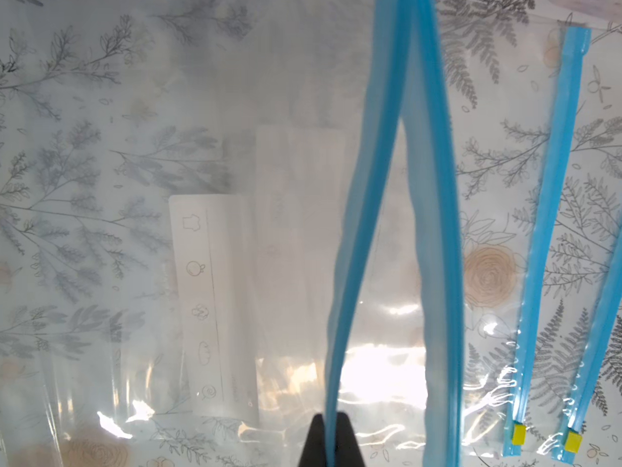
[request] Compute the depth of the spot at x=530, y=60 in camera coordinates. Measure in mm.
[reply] Looks like 192 millimetres.
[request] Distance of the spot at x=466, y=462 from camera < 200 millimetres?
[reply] no
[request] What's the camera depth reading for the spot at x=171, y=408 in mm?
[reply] About 232 millimetres.
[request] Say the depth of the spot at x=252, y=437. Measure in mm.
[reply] 236 millimetres, roughly.
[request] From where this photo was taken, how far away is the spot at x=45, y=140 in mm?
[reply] The depth is 202 millimetres.
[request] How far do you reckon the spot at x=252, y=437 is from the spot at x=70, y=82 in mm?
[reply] Straight line: 238 millimetres.
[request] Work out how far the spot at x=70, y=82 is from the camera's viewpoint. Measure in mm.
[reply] Its depth is about 196 millimetres.
